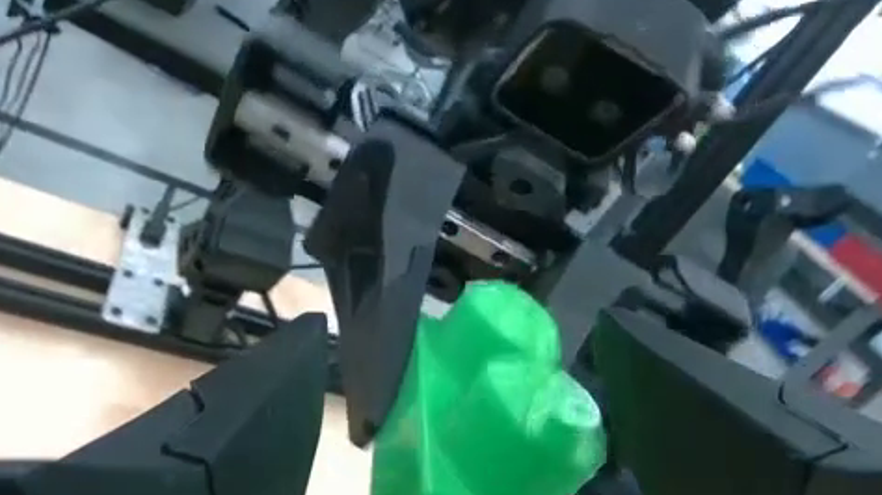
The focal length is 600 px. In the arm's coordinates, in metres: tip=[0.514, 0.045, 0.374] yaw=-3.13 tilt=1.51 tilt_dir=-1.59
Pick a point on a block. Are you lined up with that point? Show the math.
Block: pixel (482, 395)
Where the gripper would land if lowered vertically: (399, 413)
Offset right in the image: about 0.009 m
Offset up in the image: about -0.006 m, after correcting for the viewing angle (in raw pixels, the point is above the landing spot)
Image right, in the arm's axes = (cos(yaw), sin(yaw)) = (cos(-3.13), sin(-3.13)) = (-1.000, -0.012)
Image up, in the arm's axes = (-sin(yaw), cos(yaw)) = (0.012, -1.000)
Move = offset right * image right + offset up * image up = 0.009 * (-1.000, -0.012) + (-0.006) * (0.012, -1.000) = (-0.009, 0.006) m
Goal = tip + move = (0.514, 0.045) + (-0.009, 0.006) = (0.505, 0.051) m
Length of the move = sqrt((-0.009)^2 + 0.006^2) = 0.011 m
Lined up (within 0.02 m)? 0.011 < 0.02, so yes
